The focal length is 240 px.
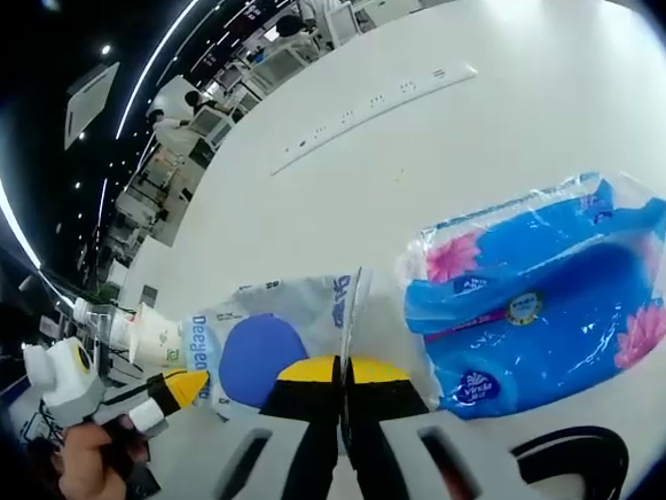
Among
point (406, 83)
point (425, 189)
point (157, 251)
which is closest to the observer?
point (425, 189)

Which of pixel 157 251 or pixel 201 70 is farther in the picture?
pixel 201 70

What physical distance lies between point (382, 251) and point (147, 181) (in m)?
5.775

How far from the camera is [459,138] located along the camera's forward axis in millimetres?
158

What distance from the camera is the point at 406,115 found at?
209 millimetres

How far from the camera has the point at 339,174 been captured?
8.92 inches

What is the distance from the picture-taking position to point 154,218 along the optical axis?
14.392 ft

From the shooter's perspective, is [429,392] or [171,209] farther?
[171,209]

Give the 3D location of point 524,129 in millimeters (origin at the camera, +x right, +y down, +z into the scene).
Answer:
(141, -92, 122)

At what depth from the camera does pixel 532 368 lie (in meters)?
0.065

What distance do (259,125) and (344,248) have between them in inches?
21.18

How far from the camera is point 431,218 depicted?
14.5 cm

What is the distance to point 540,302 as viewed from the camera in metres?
0.069

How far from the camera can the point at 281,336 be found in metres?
0.152

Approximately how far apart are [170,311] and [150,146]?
5203 millimetres

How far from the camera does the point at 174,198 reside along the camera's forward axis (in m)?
4.379

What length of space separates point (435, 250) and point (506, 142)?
0.120 m

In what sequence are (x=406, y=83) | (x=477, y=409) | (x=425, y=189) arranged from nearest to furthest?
(x=477, y=409) < (x=425, y=189) < (x=406, y=83)

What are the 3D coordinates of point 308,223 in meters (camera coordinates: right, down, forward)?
(-0.022, -0.025, 0.221)

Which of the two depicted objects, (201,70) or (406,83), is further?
(201,70)

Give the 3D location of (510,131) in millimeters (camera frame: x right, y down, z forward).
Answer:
(131, -90, 129)

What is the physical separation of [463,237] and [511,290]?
29 mm

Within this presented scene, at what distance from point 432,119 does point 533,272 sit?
17.6 centimetres
